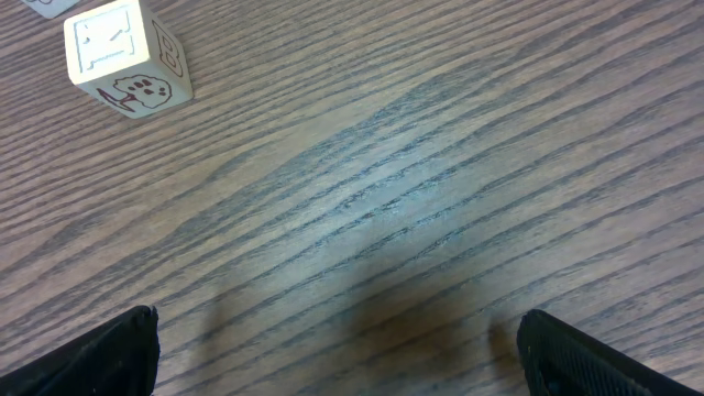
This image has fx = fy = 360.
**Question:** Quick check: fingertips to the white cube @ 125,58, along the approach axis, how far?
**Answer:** Approximately 6.2cm.

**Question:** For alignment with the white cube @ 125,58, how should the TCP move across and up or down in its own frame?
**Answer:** Move 7.9cm to the left and 6.3cm up.

